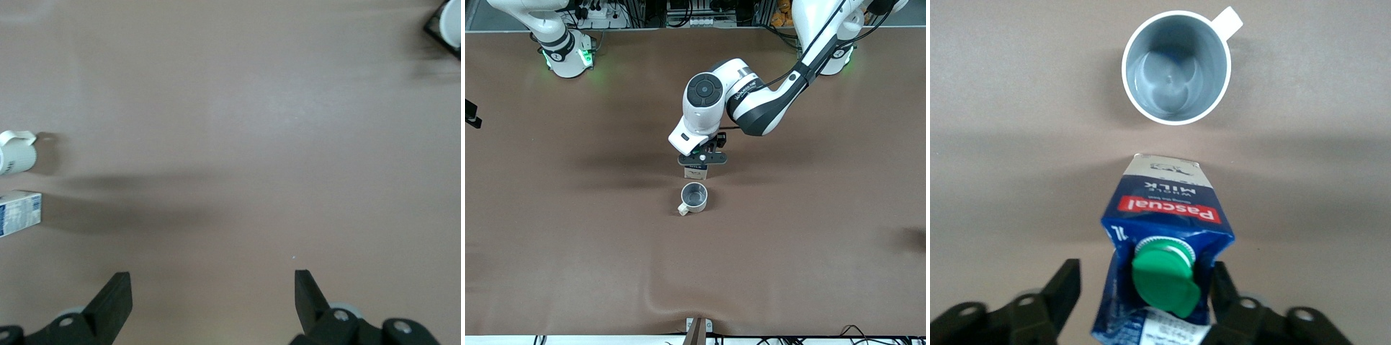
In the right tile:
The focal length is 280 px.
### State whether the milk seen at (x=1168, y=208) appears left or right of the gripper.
right

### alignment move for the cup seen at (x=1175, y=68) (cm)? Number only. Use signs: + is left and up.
-2.3, 16.4

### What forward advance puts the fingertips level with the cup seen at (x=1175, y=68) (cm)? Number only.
14.6

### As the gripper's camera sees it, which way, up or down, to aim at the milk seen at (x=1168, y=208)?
up

